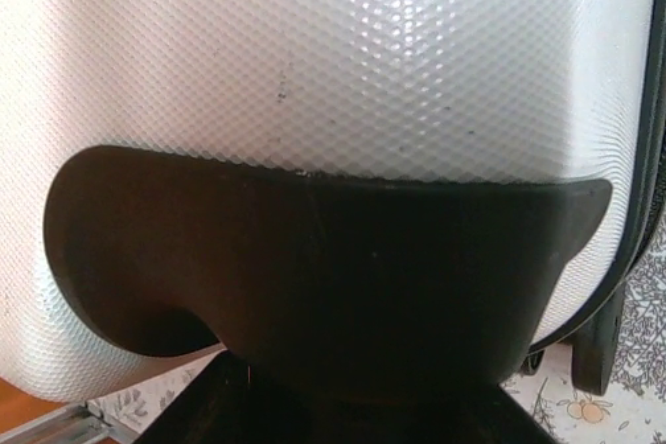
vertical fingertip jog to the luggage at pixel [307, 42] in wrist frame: 0.062m up
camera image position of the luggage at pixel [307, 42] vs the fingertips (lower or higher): higher
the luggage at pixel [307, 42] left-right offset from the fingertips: 0.005m to the left
